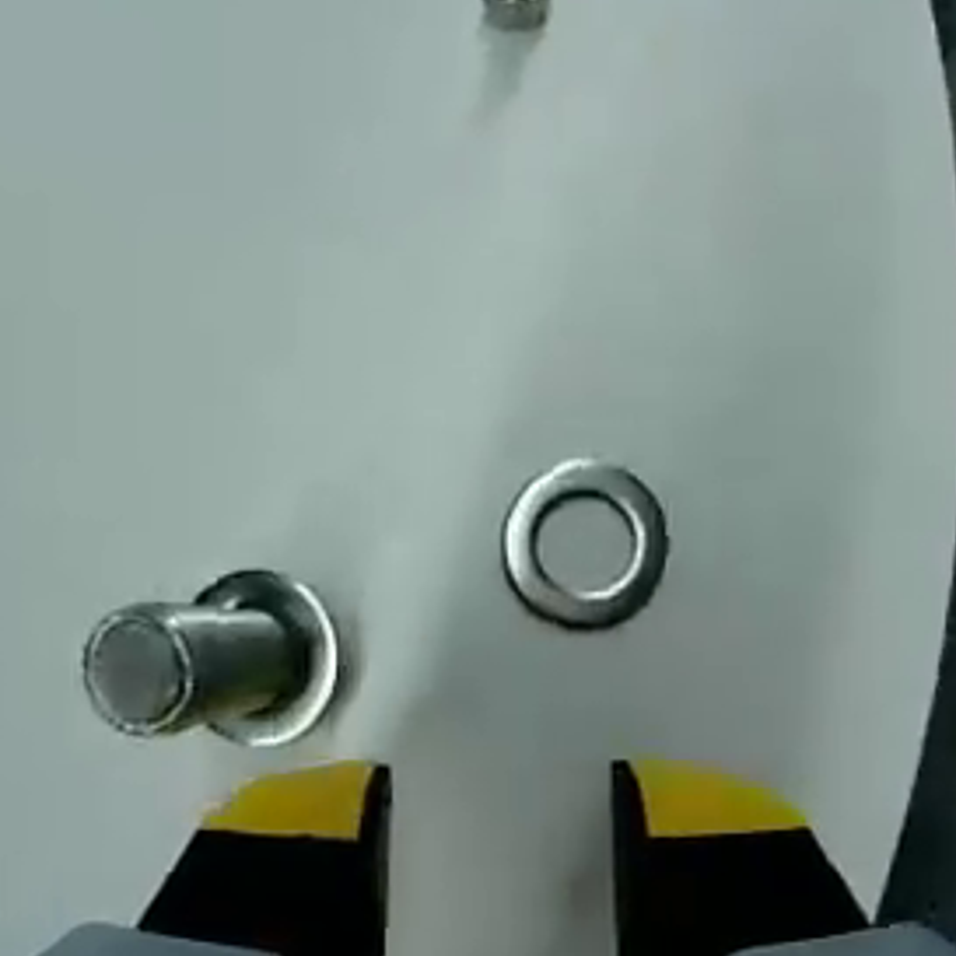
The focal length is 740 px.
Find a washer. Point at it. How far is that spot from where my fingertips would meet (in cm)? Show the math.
Where the fingertips would meet: pixel (472, 721), depth ≈ 12.4 cm
Washer: pixel (586, 478), depth ≈ 16.9 cm
Forward = object depth - fingertip depth = 16.9 - 12.4 = 4.5 cm
Right of the fingertips ≈ 2.5 cm
Down from the fingertips ≈ -4.1 cm
Total distance = √(forward² + right² + down²) = √(4.5² + 2.5² + (-4.1)²) = 6.6 cm
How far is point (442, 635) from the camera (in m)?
0.161
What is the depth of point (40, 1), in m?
0.218
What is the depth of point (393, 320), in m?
0.180
